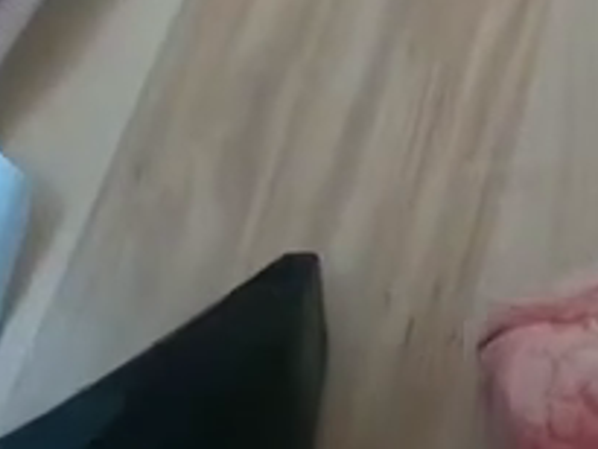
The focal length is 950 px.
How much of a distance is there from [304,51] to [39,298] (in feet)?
0.142

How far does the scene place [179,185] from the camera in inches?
4.59

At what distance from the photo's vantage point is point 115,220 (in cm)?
11.5

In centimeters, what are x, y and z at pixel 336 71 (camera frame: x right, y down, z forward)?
(0.5, -2.0, 12.0)

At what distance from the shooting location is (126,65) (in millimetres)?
120

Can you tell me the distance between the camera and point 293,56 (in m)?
0.121

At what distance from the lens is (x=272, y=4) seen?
12.3cm

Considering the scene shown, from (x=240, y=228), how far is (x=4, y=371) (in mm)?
30

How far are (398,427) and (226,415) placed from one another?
39 millimetres

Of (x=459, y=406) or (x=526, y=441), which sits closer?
(x=526, y=441)

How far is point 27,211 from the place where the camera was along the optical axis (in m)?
0.111

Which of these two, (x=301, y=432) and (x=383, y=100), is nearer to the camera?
(x=301, y=432)

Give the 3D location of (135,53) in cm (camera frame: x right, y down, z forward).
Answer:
(-2.0, -2.2, 12.1)

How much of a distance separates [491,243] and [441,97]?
2.0cm

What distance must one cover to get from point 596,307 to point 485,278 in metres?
0.023

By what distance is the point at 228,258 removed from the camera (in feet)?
0.375

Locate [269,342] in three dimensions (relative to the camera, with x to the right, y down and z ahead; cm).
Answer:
(-0.2, 1.0, 8.5)

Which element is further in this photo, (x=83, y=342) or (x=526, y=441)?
(x=83, y=342)

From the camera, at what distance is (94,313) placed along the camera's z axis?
11.3cm

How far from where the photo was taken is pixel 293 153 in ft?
0.385
